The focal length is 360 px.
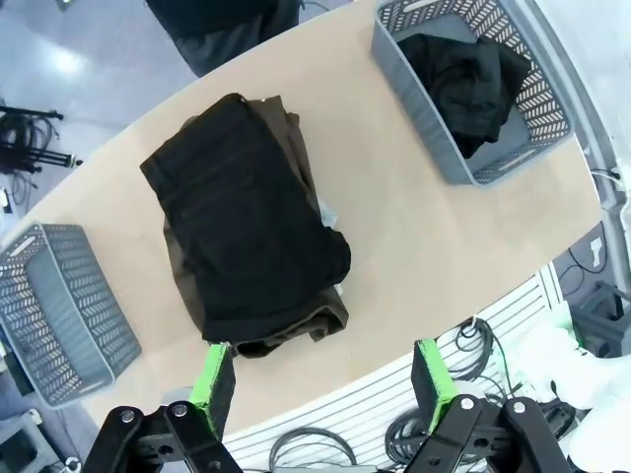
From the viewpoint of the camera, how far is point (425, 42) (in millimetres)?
515

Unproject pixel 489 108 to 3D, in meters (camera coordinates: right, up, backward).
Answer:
(0.231, 0.171, -0.412)

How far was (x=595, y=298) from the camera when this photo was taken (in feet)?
4.765

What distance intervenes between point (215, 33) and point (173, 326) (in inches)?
23.40

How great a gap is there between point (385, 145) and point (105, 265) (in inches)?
21.62

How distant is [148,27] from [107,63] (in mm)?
267

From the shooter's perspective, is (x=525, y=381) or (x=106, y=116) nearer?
(x=525, y=381)

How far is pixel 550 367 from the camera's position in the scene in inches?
24.43

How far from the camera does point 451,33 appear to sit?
0.540 meters

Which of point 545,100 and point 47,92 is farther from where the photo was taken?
point 47,92

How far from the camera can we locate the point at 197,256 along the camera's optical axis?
20.09 inches

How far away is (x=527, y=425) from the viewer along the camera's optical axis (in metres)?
0.079

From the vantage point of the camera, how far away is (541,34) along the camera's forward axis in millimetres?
1365

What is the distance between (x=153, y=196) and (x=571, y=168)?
0.788m

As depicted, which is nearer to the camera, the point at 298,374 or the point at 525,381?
the point at 298,374

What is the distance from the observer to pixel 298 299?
494 millimetres

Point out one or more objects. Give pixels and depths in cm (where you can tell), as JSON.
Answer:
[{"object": "plain black garment", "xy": [246, 222], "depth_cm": 47.4}, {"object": "empty grey mesh basket", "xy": [55, 305]}]

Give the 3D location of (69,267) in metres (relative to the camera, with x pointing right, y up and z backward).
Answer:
(-0.407, -0.049, -0.492)
